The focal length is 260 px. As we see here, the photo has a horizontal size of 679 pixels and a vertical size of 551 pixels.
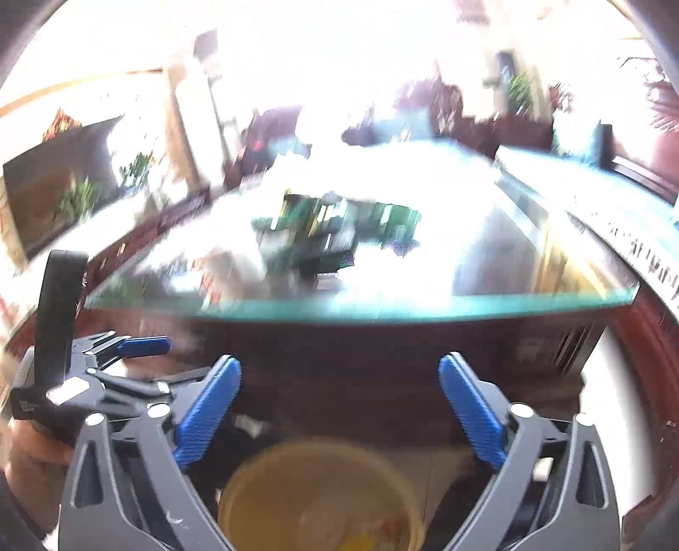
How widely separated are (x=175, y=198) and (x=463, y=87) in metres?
2.826

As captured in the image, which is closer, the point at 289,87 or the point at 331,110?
the point at 331,110

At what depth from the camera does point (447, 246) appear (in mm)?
254

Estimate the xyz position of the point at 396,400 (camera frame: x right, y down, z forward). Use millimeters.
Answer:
(71, 140, 288)

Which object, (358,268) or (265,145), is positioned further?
(265,145)

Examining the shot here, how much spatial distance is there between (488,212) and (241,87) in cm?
301.4

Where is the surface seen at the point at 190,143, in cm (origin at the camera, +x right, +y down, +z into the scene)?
(-159.2, -152.4, 219.0)

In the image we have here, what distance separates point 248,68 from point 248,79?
0.134 meters

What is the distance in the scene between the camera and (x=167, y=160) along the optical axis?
207.2 centimetres

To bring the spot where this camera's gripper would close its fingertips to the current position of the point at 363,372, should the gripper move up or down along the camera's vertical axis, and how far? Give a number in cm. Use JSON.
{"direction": "down", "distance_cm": 6.3}

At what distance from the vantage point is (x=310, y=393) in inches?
12.84

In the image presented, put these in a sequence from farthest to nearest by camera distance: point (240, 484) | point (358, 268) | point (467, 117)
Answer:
point (467, 117) > point (240, 484) > point (358, 268)

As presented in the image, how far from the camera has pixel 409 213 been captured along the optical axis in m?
0.292

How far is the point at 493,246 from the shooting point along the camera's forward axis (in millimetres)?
235

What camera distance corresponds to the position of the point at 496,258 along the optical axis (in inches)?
8.53

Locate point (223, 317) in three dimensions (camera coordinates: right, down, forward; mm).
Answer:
(-113, 32, 239)

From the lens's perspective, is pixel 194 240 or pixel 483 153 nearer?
pixel 194 240

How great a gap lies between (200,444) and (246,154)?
2.442 metres

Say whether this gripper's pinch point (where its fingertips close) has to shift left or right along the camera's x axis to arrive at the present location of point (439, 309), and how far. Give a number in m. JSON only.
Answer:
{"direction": "right", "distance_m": 0.073}

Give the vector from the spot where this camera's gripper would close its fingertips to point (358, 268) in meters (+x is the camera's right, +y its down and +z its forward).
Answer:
(0.020, -0.052, 0.126)

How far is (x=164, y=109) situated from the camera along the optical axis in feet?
6.084

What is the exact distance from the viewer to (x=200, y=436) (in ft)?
0.234

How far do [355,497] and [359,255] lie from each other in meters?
0.392

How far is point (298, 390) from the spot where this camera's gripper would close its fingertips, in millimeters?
235

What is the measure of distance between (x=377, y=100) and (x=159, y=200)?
2.240m

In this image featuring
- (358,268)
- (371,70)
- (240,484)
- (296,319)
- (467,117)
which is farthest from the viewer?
(371,70)

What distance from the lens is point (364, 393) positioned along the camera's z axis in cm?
29.8
